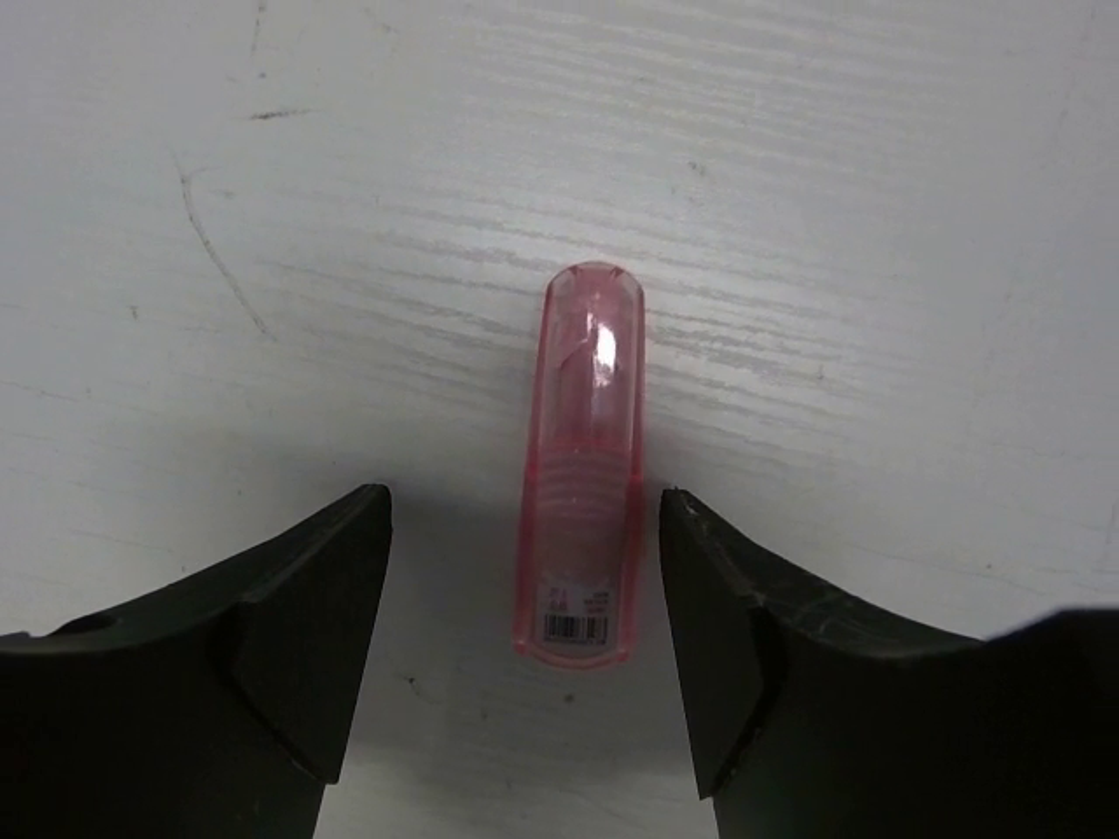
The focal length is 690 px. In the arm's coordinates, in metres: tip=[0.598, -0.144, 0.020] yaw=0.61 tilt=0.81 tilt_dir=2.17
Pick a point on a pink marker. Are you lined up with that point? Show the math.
Pink marker: at (583, 472)
Where the gripper would land if lowered straight down: (521, 503)
Error right in the image ≈ 0.013 m
Error up in the image ≈ 0.007 m
Image right, in the arm's axes = (cos(yaw), sin(yaw)) = (cos(0.61), sin(0.61)) = (0.820, 0.573)
Image up, in the arm's axes = (-sin(yaw), cos(yaw)) = (-0.573, 0.820)
Move = error right × image right + error up × image up = 0.013 × (0.820, 0.573) + 0.007 × (-0.573, 0.820) = (0.007, 0.013) m
Target = tip + move = (0.598, -0.144) + (0.007, 0.013) = (0.605, -0.131) m
Distance to move = √(0.007² + 0.013²) = 0.015 m
Lined up (within 0.02 m)? 0.015 < 0.02, so yes
